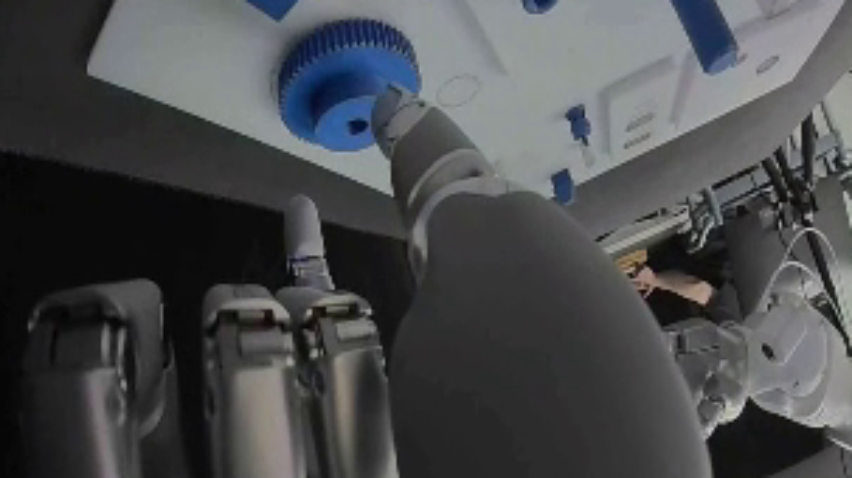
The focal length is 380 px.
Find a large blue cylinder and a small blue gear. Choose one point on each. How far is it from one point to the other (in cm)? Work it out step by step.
Large blue cylinder: at (712, 40), depth: about 10.1 cm
Small blue gear: at (333, 80), depth: about 13.6 cm
Difference in the image plane: about 13.8 cm
Depth difference = 13.6 - 10.1 = 3.5 cm
Straight-line distance = sqrt(difference in the image plane^2 + depth difference^2) = sqrt(13.8^2 + 3.5^2) = 14.2 cm
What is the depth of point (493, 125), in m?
0.225
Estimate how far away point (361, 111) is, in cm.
14.2
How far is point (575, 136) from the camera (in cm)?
23.1
